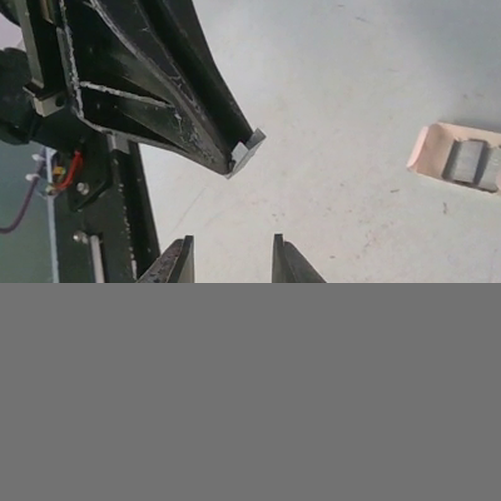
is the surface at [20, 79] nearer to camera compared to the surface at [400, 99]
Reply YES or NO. NO
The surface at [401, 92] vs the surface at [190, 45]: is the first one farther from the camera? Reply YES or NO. YES
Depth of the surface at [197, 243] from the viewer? about 46.7 cm
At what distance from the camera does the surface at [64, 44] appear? about 24.3 cm
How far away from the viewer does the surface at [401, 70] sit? about 39.8 cm
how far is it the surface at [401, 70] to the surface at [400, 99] about 2.3 cm
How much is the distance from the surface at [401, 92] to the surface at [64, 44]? about 24.1 cm
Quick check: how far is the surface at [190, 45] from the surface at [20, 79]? about 38.5 cm
